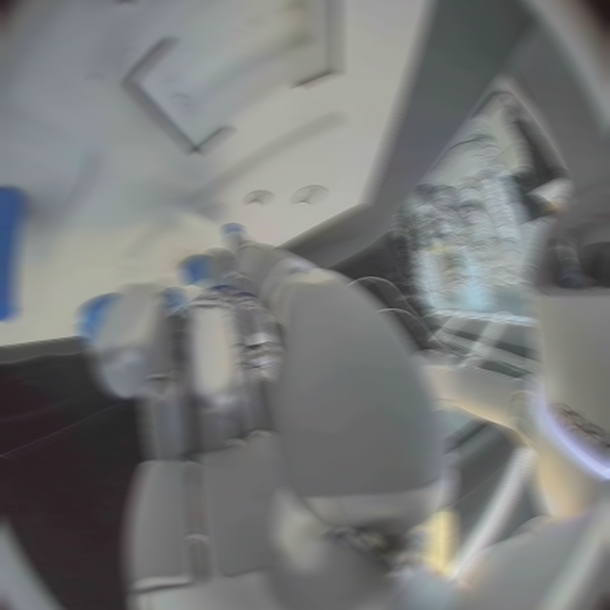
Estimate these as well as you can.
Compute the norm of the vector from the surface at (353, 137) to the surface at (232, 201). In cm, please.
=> Roughly 10.0 centimeters.
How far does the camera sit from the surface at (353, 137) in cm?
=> Approximately 12.8 centimeters.
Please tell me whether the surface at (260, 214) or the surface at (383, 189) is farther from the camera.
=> The surface at (383, 189) is the more distant one.
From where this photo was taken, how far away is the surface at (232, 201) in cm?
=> Somewhere near 13.1 centimeters.
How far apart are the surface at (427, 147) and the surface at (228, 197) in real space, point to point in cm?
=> Somewhere around 22.8 centimeters.
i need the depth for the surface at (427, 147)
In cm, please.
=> About 18.1 centimeters from the camera.
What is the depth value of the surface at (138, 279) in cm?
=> Somewhere near 14.4 centimeters.
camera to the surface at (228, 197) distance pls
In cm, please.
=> Roughly 12.5 centimeters.
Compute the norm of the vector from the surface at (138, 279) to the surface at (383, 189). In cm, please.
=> Roughly 30.8 centimeters.
